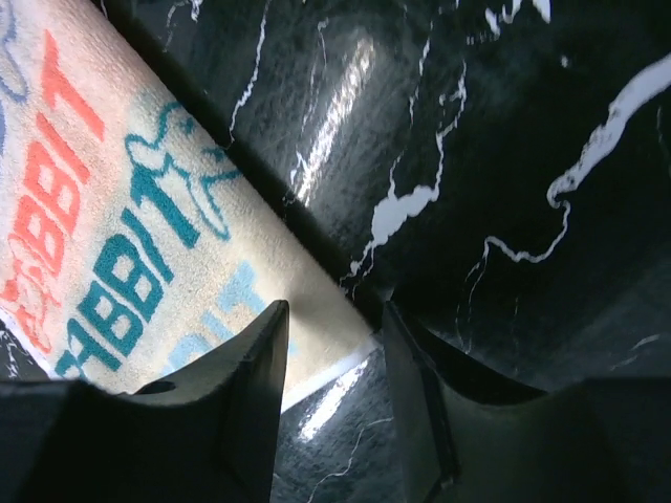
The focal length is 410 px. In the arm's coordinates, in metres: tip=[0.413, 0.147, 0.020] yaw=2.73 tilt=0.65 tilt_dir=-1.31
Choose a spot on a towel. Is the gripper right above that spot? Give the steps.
Towel: pixel (143, 252)
Going straight down, the gripper lands at: (348, 295)
Error right in the picture ~ -0.105 m
Error up in the picture ~ 0.005 m
Picture right, in the arm's axes = (cos(yaw), sin(yaw)) = (cos(2.73), sin(2.73)) = (-0.916, 0.400)
Picture up, in the arm's axes = (-sin(yaw), cos(yaw)) = (-0.400, -0.916)
Move = error right * picture right + error up * picture up = -0.105 * (-0.916, 0.400) + 0.005 * (-0.400, -0.916) = (0.094, -0.047) m
New position = tip + move = (0.413, 0.147) + (0.094, -0.047) = (0.507, 0.100) m
Length of the move = sqrt(0.094**2 + (-0.047)**2) = 0.105 m
Lined up (within 0.02 m)? 0.105 >= 0.02, so no
